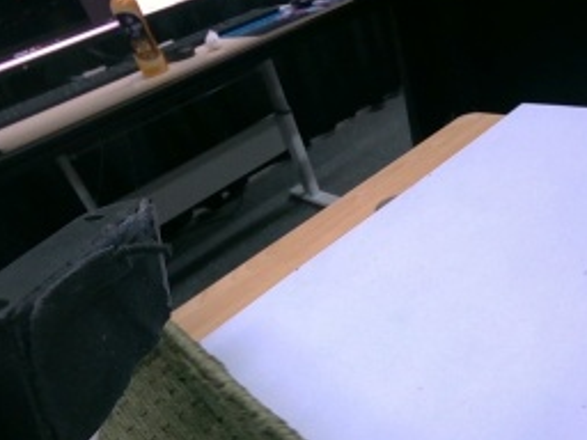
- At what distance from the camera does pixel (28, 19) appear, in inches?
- Approximately 58.7 in.
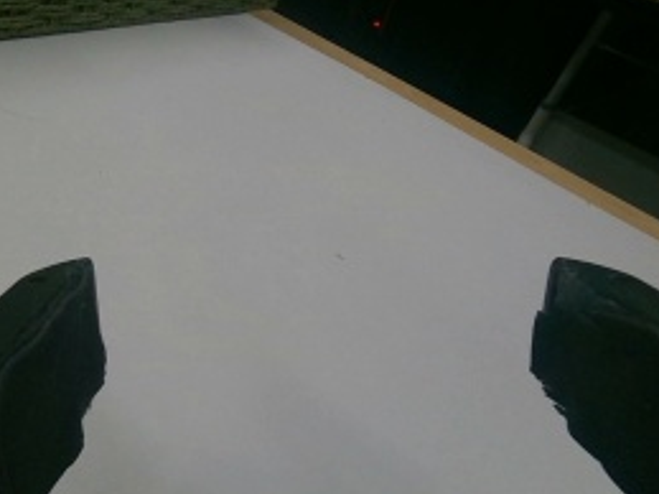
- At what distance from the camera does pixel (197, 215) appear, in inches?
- Approximately 10.2 in.
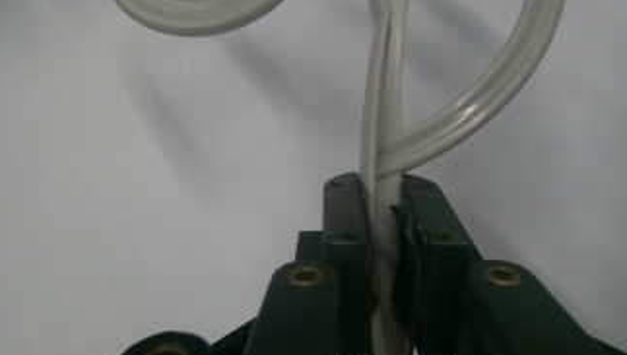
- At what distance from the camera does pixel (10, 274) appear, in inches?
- Approximately 6.6 in.
